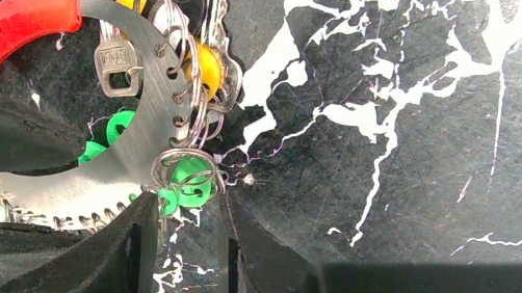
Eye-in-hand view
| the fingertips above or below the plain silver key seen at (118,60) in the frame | Below. |
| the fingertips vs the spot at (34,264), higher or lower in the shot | Higher. |
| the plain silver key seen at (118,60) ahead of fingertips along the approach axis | 4.3 cm. |
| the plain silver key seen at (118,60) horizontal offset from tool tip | Left by 2.3 cm. |
